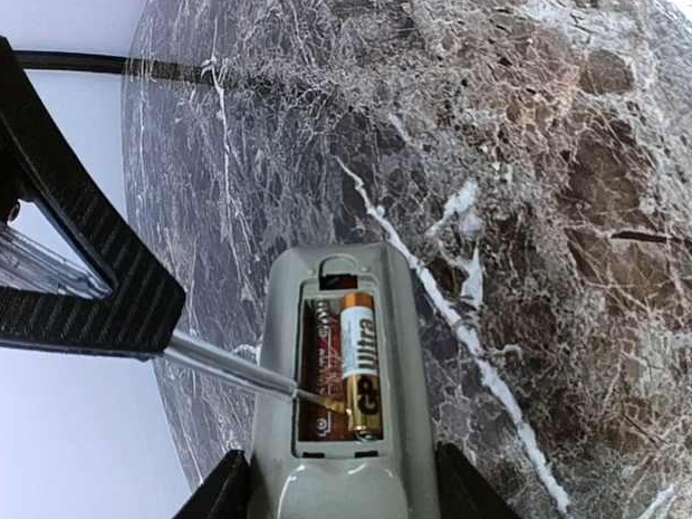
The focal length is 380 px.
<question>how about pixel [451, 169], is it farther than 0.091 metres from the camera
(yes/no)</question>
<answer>Yes.</answer>
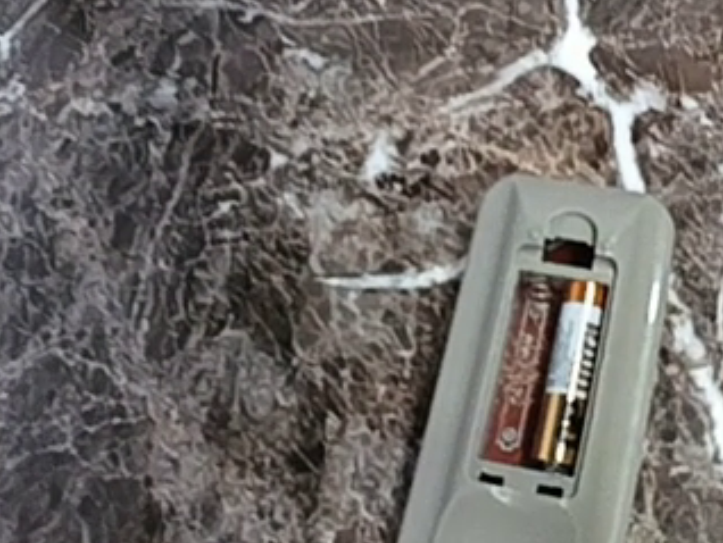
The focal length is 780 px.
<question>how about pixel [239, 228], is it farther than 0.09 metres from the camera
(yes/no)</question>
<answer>Yes.</answer>
